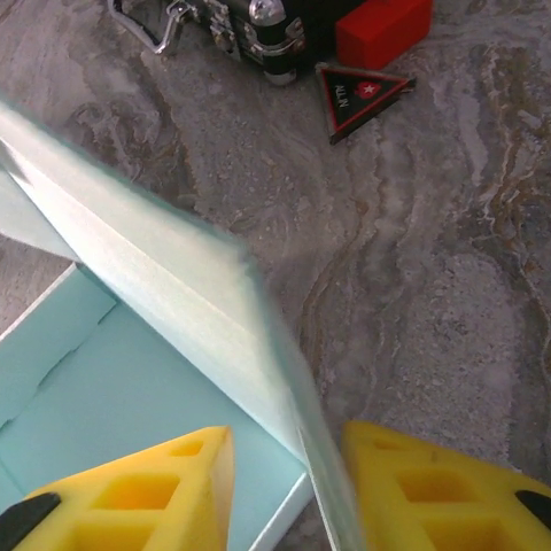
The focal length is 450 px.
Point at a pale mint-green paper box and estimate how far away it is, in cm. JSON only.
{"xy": [134, 347], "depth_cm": 24.0}
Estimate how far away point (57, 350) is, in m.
0.23
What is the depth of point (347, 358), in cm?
21.9
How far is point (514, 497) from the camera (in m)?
0.06
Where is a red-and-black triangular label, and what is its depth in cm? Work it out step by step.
Pixel: (356, 94)
Endpoints: (325, 104), (415, 86)
Size in pixels = sqrt((415 - 325)**2 + (104 - 86)**2) = 92 px
True size ~ 5.9 cm
Depth = focal length * true size / size in pixels = 450 * 5.9 / 92 = 28.9 cm
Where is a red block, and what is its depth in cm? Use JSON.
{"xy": [381, 29], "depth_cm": 27.8}
